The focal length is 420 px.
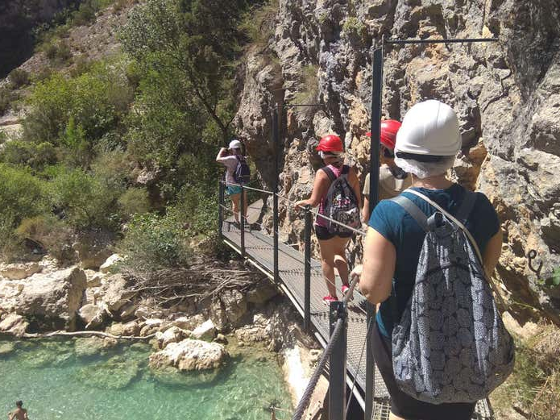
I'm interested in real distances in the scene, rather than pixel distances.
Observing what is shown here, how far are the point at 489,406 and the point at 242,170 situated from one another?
5.28m

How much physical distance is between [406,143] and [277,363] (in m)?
6.52

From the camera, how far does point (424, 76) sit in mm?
4574

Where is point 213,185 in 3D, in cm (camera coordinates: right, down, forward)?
(-193, -72, 1235)

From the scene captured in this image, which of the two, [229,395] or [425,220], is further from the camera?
[229,395]

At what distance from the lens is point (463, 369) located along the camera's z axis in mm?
1312

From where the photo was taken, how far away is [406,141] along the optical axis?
147 cm

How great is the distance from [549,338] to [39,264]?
40.9 ft

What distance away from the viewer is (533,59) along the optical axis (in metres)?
2.97

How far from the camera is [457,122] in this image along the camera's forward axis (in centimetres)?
147

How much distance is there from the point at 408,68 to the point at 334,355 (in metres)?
4.14

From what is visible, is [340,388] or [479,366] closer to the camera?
[479,366]

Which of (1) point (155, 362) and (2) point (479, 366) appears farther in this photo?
(1) point (155, 362)

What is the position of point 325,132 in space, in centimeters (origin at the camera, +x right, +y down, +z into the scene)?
(80, -137, 751)

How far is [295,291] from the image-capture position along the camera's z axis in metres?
4.92

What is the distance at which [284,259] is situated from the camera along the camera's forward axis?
257 inches

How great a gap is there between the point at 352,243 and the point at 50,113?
1637cm

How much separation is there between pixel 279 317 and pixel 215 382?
5.45 feet

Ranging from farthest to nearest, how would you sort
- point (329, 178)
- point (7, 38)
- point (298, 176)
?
1. point (7, 38)
2. point (298, 176)
3. point (329, 178)

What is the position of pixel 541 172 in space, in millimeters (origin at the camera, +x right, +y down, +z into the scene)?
(1640, -238, 2617)

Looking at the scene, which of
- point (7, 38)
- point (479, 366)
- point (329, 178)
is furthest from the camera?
point (7, 38)

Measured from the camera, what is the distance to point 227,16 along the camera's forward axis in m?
12.9

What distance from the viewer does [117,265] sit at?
1013 centimetres
